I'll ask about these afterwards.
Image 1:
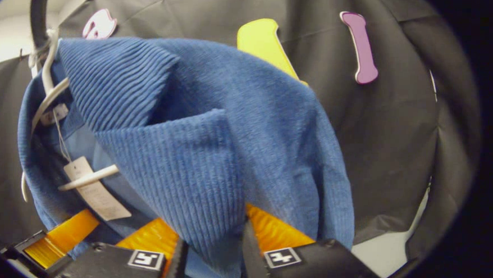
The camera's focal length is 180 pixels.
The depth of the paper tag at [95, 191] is 12.0 cm.
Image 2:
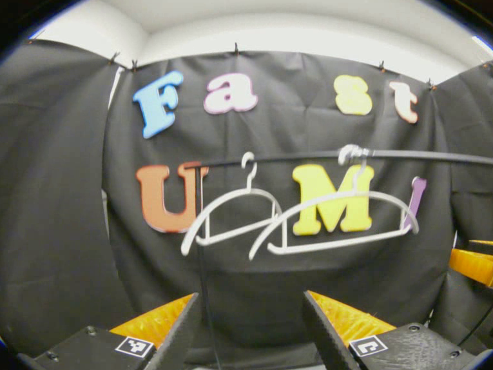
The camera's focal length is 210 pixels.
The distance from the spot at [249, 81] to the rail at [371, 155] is 65.3 cm.
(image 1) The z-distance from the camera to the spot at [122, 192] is 12.7 cm.
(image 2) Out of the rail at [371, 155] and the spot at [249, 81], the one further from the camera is the spot at [249, 81].
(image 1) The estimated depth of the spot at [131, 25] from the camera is 42.4 cm.
